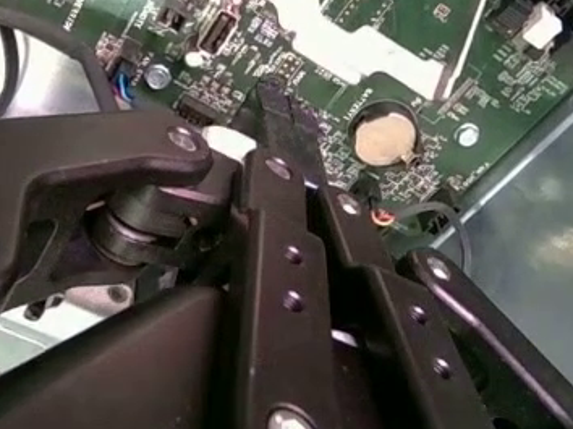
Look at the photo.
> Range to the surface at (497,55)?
It's about 20 cm away.
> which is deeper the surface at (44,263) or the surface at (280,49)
Farther: the surface at (280,49)
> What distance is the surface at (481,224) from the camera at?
Roughly 22 cm.
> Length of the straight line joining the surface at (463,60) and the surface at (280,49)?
Roughly 5 cm.
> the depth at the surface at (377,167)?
Approximately 22 cm.
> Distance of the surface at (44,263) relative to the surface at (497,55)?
The distance is about 15 cm.
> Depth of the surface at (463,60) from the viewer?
Approximately 19 cm.
